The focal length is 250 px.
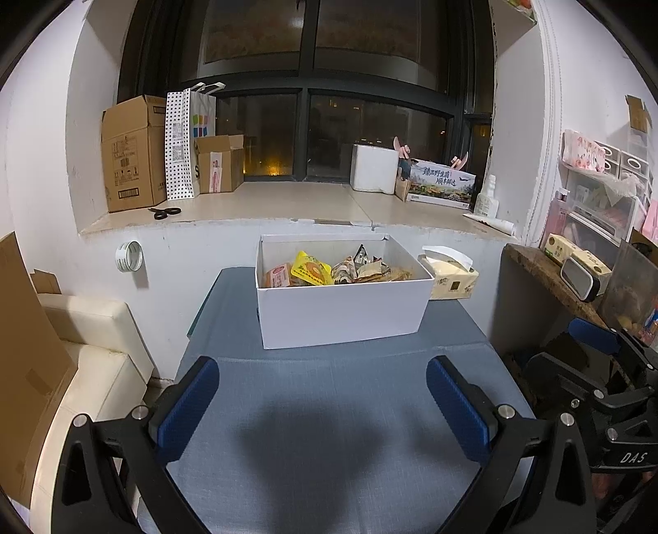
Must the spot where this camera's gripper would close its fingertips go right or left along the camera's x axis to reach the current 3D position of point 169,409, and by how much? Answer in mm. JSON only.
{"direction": "left", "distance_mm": 54}

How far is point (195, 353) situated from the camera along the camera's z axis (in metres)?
0.372

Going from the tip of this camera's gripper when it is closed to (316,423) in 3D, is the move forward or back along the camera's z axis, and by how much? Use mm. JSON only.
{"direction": "forward", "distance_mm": 164}

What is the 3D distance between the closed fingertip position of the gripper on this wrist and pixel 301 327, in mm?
261

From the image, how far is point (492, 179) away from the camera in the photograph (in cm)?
73.2

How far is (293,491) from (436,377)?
23.7 cm

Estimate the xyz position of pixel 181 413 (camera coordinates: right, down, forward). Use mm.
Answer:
(-52, 47, 72)

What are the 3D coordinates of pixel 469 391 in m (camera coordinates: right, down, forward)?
(0.055, 0.041, 0.078)

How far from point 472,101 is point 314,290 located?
120.5 centimetres

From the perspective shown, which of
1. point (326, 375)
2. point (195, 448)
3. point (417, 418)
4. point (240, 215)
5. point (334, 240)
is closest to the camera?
point (195, 448)

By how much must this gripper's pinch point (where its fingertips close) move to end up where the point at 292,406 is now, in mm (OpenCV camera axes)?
(-43, 131, 183)

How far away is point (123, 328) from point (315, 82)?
3.814 feet

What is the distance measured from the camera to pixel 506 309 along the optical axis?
31.86 inches

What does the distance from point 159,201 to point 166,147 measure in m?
0.194

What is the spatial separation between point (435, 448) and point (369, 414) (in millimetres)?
105

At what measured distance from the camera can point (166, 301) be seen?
66.4cm

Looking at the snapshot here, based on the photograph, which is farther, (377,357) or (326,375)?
(377,357)

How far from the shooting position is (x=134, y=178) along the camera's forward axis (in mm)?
610

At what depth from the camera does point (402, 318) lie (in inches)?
16.70

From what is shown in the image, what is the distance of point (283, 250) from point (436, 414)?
0.424 metres

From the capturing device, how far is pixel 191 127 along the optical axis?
636 millimetres

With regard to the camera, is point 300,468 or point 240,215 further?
point 240,215

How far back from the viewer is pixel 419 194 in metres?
0.863

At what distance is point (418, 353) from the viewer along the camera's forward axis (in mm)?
410

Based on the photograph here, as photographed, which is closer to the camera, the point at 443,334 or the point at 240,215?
the point at 443,334

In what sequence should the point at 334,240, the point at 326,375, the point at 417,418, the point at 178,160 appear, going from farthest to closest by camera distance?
the point at 178,160, the point at 334,240, the point at 326,375, the point at 417,418

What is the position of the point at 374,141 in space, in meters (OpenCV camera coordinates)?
(0.222, -0.638, 0.980)
